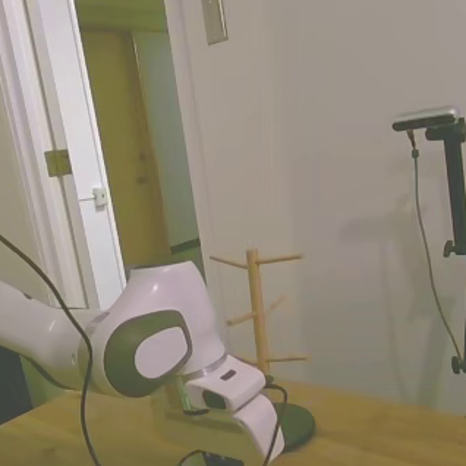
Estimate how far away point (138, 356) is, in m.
0.587
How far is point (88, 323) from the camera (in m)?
0.626
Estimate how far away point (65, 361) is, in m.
0.632
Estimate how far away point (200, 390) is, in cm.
66.4
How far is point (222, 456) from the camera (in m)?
0.729
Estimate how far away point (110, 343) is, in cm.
58.2
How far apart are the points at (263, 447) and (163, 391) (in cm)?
17.0
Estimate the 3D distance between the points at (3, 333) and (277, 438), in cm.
32.7
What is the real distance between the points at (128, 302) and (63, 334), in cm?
8.8
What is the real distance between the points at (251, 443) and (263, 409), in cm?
4.3
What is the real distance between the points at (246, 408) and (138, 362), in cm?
14.4
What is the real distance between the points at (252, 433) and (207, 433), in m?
0.088
